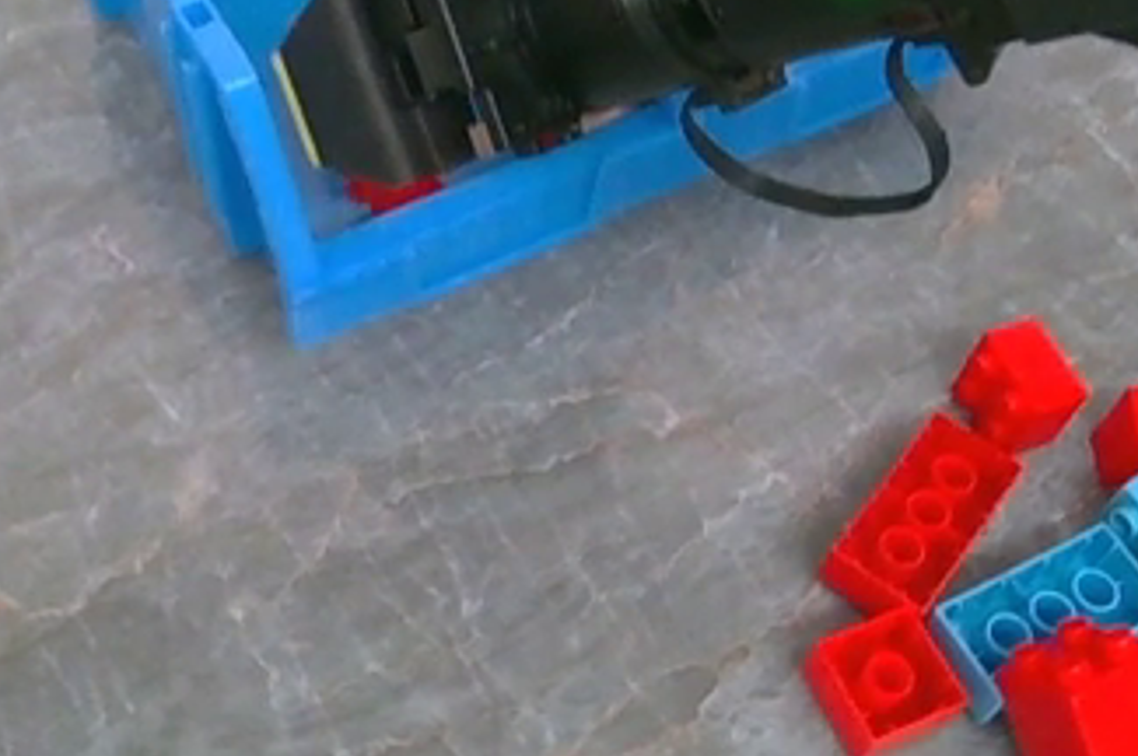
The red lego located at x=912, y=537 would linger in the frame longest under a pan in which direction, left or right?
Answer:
Right
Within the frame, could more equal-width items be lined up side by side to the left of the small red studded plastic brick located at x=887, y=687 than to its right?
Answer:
Yes
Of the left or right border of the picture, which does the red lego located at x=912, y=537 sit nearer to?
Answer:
Right
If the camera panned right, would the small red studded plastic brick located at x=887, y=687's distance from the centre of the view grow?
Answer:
No
